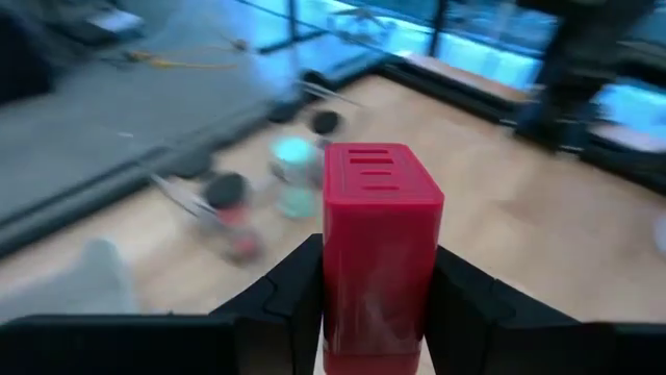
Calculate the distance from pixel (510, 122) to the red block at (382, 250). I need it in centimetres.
About 62.3 centimetres apart.
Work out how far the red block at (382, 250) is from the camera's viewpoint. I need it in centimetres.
It's roughly 7.8 centimetres from the lens.
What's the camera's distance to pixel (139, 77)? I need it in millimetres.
It's about 2452 millimetres away.
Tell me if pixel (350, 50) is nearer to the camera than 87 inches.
No
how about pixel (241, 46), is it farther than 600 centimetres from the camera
No
